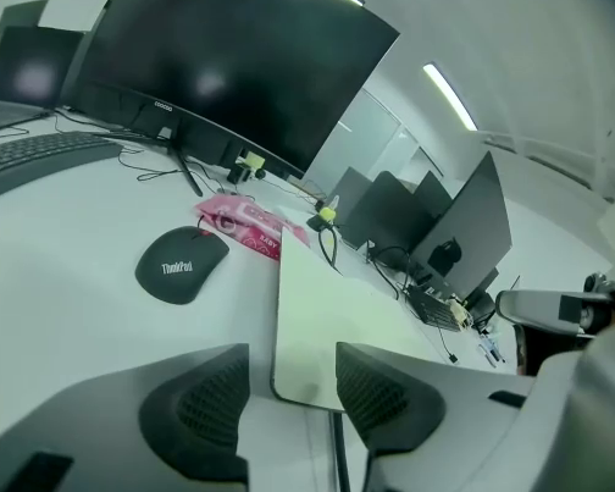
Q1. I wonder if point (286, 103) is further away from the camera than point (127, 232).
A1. Yes

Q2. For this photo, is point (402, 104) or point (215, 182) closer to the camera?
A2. point (215, 182)

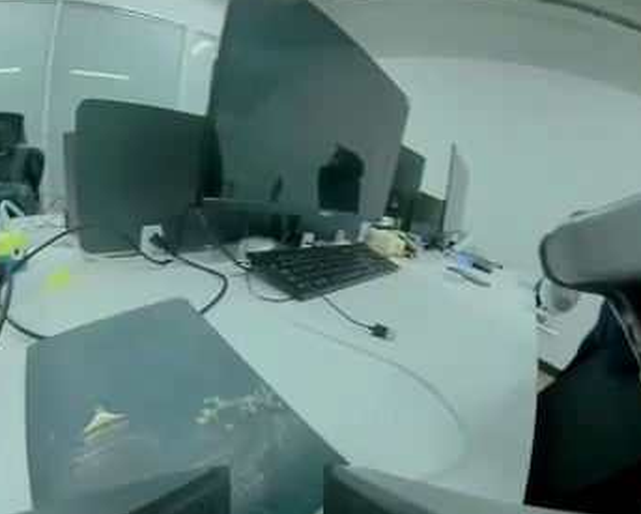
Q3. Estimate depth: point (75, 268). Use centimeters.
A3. 33.9

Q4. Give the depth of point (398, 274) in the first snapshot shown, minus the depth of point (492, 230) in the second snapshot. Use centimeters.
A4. -196.1

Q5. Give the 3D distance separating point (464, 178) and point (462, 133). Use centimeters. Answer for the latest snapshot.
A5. 161.2

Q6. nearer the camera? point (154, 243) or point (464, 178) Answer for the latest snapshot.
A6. point (154, 243)

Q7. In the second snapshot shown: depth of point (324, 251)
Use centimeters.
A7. 61.8

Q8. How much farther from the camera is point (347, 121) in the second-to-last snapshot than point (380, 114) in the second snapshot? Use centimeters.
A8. 188.2

